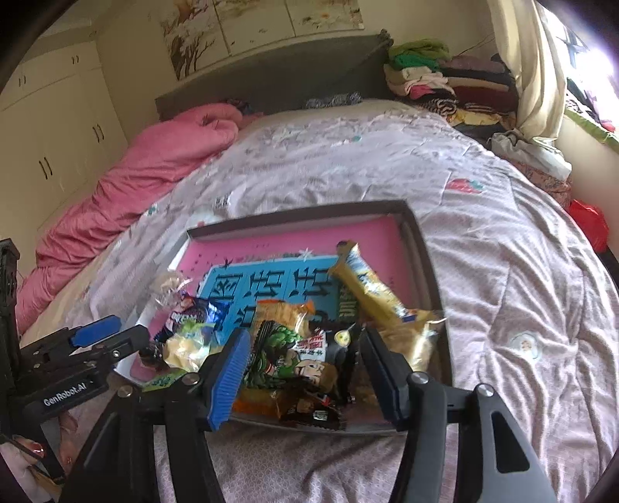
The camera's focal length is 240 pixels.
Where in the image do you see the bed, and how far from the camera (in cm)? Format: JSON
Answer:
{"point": [503, 271], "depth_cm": 17.8}
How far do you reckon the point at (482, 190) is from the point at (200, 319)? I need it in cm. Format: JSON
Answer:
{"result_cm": 41.4}
